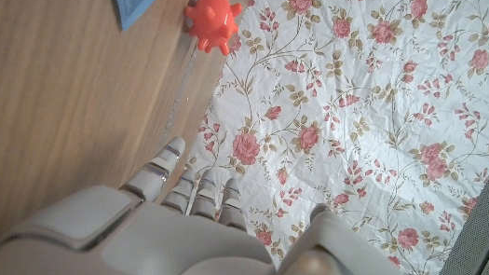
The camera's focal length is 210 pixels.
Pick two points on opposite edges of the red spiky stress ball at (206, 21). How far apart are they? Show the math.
Actual size ≈ 5.6 cm
Edges: (190, 18), (237, 27)
Size in pixels = √((237 − 190)² + (27 − 18)²) = 48 px
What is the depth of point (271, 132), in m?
0.590
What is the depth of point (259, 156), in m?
0.591
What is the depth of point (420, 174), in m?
0.597
